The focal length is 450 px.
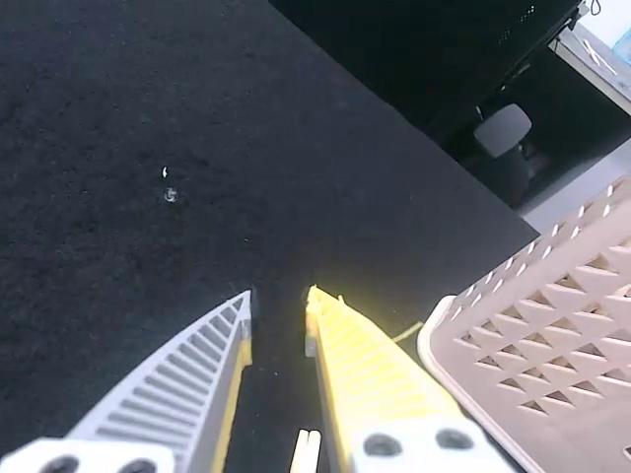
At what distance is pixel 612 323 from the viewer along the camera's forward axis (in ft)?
0.635

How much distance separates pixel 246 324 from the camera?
12.4 cm

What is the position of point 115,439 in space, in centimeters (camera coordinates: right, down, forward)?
(-3.2, 3.6, 7.7)

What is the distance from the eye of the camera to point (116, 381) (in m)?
0.181

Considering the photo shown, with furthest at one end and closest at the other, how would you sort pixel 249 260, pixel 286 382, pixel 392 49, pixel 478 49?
1. pixel 392 49
2. pixel 478 49
3. pixel 249 260
4. pixel 286 382

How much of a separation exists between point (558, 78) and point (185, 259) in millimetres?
985

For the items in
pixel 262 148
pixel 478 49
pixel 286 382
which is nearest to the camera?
pixel 286 382

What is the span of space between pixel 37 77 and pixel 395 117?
0.979 ft

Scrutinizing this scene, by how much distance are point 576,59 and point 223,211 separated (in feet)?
3.101

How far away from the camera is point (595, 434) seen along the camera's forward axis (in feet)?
0.720

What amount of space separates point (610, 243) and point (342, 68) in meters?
0.316

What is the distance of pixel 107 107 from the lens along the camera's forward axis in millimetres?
265

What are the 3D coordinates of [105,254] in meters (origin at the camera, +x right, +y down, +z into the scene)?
(-0.093, 0.011, 0.210)

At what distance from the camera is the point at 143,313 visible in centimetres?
20.2

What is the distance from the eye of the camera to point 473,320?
239 millimetres

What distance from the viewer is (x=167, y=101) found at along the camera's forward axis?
29.1cm

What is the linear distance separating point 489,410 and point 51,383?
219 millimetres

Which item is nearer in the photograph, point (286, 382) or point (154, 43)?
point (286, 382)

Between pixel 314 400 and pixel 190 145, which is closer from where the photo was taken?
pixel 314 400

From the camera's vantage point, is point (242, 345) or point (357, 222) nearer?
point (242, 345)

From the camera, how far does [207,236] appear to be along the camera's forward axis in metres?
0.243

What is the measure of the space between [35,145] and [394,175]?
254 mm

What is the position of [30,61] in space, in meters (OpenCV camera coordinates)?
(-0.158, -0.098, 0.257)
